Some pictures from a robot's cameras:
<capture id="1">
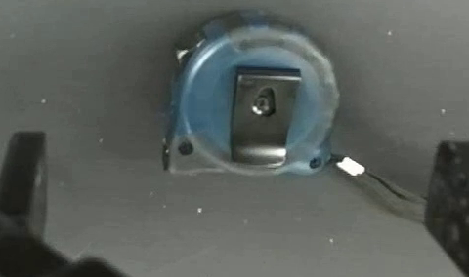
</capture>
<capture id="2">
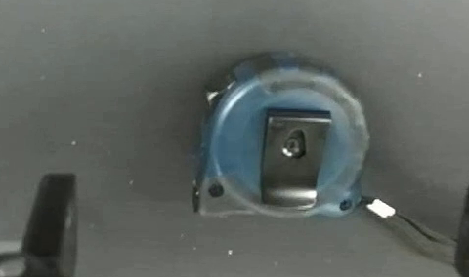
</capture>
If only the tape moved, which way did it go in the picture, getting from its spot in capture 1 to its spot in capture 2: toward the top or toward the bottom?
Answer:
Toward the bottom
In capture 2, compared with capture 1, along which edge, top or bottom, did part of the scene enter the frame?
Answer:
Top
